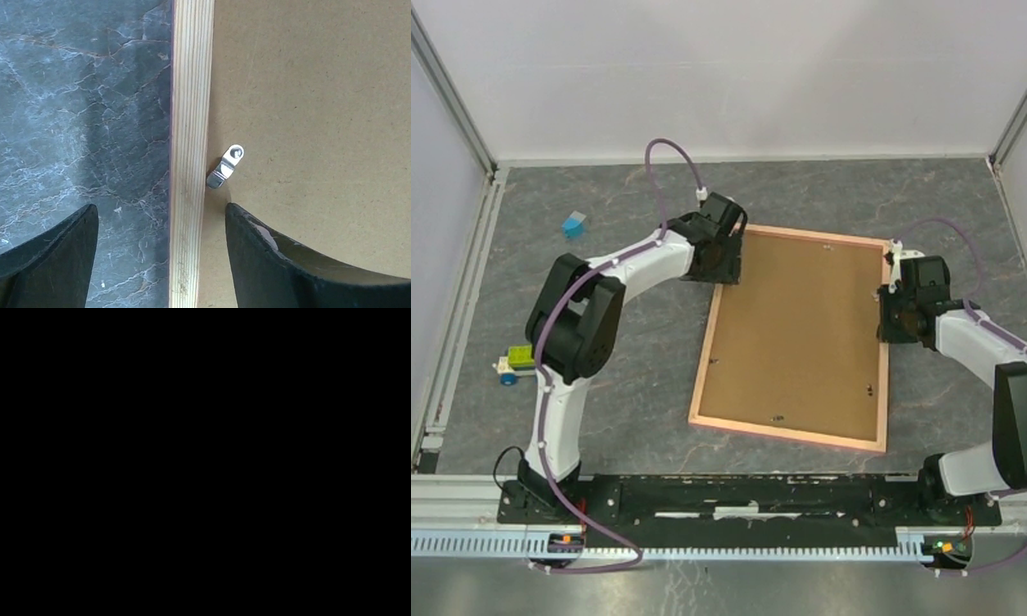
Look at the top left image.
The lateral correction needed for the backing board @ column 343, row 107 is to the right.
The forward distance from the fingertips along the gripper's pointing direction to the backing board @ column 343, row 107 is 1.4 in.
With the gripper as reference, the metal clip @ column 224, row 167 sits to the right.
